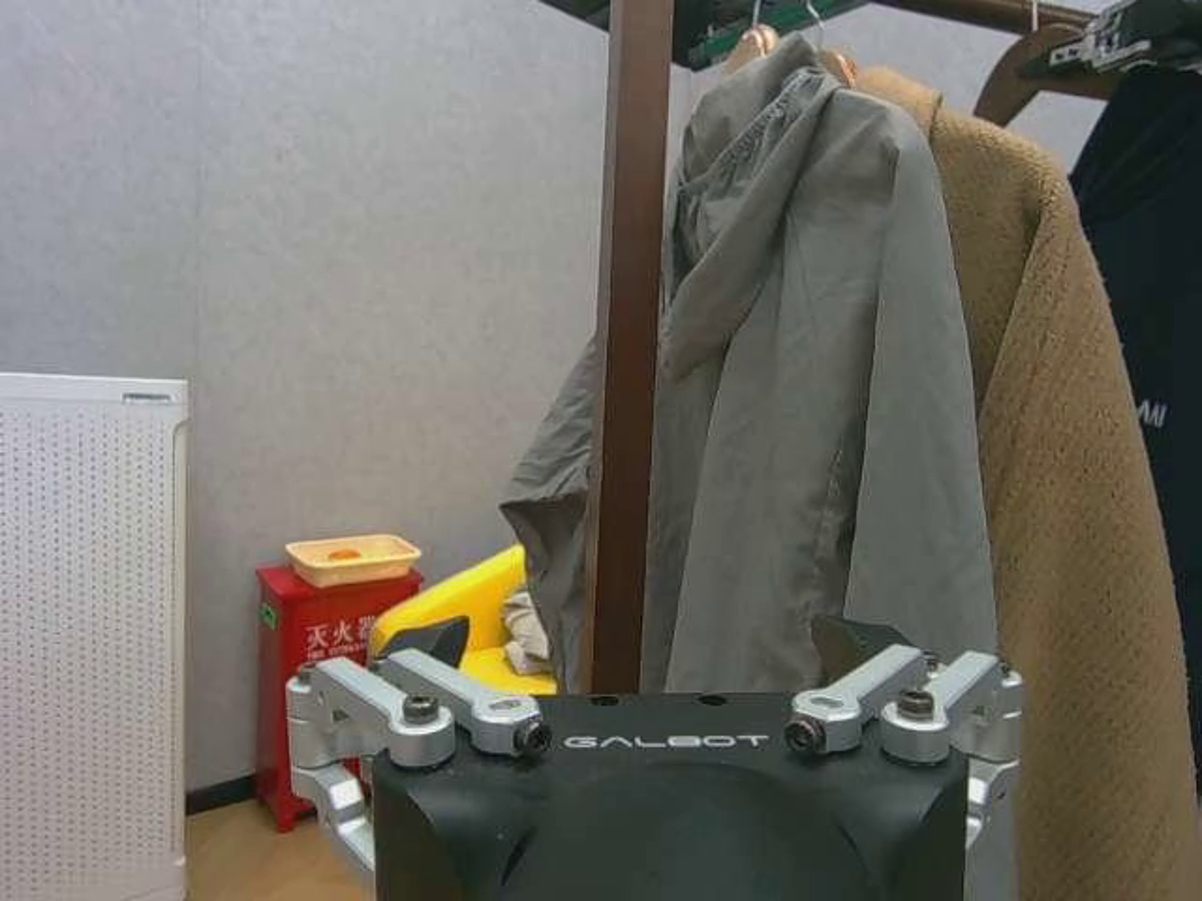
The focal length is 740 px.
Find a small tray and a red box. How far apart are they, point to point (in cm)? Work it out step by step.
Small tray: at (354, 556), depth ≈ 184.0 cm
Red box: at (339, 609), depth ≈ 173.2 cm
Gap across the image ≈ 10.9 cm
Depth gap = 184.0 − 173.2 = 10.8 cm
Distance = √(gap across the image² + depth gap²) = √(10.9² + 10.8²) = 15.3 cm
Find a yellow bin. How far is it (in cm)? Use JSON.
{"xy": [489, 590], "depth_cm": 187.3}
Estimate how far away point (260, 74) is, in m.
1.720
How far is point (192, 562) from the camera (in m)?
1.694
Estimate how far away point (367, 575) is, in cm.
177.3
